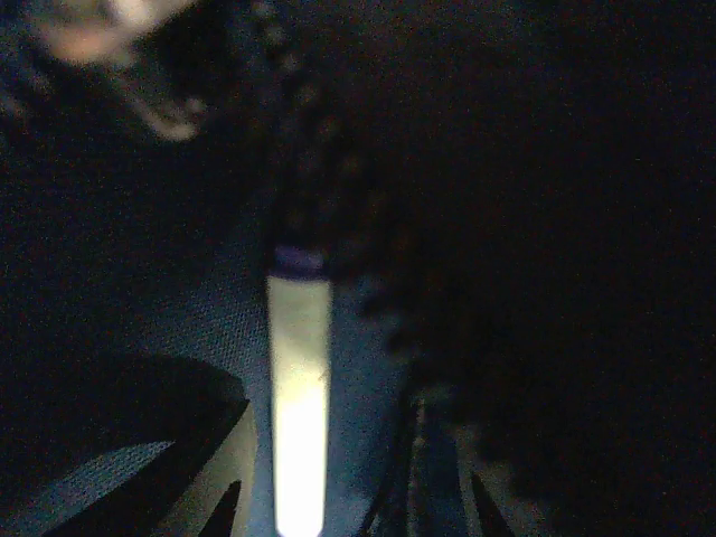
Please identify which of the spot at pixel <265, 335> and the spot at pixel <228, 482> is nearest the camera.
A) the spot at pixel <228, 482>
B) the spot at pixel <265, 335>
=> A)
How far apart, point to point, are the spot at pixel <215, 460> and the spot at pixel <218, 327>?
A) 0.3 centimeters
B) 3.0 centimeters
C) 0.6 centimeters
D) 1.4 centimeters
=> B)
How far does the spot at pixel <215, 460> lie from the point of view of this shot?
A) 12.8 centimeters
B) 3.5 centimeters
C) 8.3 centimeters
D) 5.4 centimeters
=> C)
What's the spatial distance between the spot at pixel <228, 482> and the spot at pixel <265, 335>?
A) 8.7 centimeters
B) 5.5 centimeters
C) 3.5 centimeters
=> C)
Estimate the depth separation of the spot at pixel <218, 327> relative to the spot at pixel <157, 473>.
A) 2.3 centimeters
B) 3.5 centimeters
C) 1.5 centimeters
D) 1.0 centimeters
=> B)
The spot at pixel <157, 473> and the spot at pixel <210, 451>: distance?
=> 1.6 centimeters
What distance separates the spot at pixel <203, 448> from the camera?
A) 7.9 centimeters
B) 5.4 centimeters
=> A)
